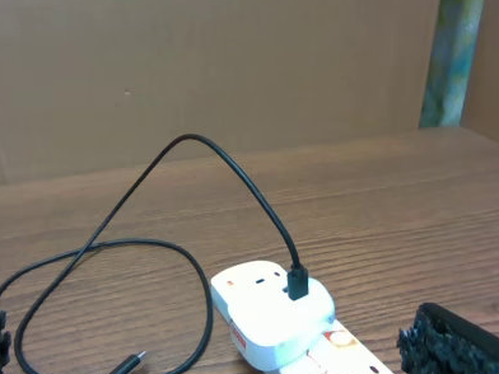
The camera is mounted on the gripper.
Say how far the tool tip is from the white adapter at pixel (276, 325).

~0.186 metres

